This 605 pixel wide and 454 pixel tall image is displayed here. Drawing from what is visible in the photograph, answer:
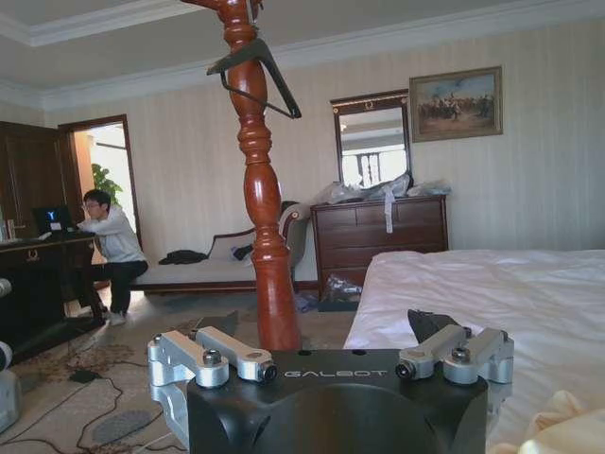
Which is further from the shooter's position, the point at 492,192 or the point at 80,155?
the point at 80,155

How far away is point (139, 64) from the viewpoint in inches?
153.88

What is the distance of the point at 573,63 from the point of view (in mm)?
3280

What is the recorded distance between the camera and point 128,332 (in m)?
3.008

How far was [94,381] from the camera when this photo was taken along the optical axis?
2.156 metres

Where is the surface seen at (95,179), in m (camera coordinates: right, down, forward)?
(-2.663, -0.677, 4.723)

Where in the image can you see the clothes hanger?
(255, 71)

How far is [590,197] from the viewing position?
3348 millimetres

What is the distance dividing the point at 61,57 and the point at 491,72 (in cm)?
409.3

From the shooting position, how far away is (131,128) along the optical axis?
4.296 metres

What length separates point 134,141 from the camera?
4.307m

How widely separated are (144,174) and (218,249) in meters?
1.298

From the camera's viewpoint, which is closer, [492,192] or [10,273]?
[10,273]

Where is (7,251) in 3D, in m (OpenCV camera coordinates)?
(-2.023, 0.128, 2.509)

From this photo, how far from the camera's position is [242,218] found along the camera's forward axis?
409.6 centimetres

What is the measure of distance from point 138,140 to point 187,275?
188.6 cm

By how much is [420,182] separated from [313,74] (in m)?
1.535

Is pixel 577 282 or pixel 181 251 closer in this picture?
pixel 577 282
